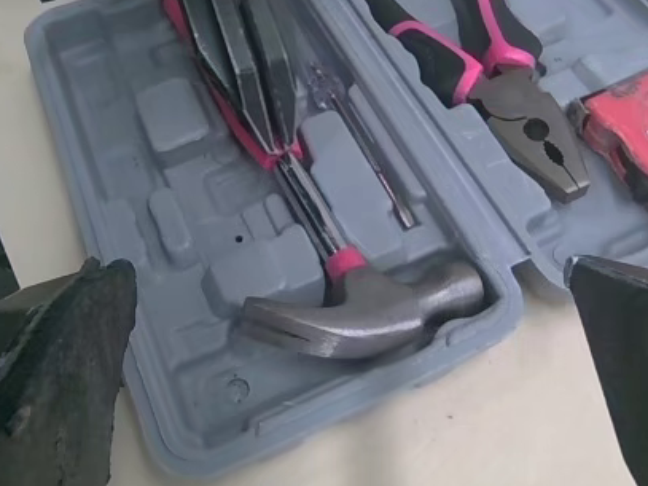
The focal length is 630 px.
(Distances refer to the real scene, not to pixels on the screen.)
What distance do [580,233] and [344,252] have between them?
0.080m

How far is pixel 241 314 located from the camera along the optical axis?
0.643ft

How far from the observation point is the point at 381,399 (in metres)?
0.181

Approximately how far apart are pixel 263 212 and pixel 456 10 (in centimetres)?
12.1

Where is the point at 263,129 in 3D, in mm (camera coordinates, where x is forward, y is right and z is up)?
(212, -21, 39)

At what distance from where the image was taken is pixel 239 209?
217 millimetres

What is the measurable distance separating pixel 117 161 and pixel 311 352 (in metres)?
0.102

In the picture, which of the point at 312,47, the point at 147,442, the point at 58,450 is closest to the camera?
the point at 58,450

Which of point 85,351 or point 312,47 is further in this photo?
point 312,47

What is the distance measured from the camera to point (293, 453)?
0.188 m

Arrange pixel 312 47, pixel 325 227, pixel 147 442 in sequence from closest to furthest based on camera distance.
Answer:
pixel 147 442 < pixel 325 227 < pixel 312 47

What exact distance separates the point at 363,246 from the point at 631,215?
0.304ft

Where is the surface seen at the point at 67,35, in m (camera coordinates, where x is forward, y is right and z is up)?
(0.252, -0.106, 0.086)

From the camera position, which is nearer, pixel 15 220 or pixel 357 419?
pixel 357 419

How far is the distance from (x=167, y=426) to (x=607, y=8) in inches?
9.13

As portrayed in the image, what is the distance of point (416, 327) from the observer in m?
0.192

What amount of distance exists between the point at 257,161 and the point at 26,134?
0.314 ft

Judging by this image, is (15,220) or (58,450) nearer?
(58,450)

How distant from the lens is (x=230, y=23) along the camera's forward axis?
0.673ft

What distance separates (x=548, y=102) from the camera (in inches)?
8.98

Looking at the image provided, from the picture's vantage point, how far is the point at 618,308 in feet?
0.279

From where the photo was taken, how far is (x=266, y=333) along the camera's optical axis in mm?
193

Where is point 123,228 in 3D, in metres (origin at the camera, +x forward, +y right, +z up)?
(0.210, -0.068, 0.005)
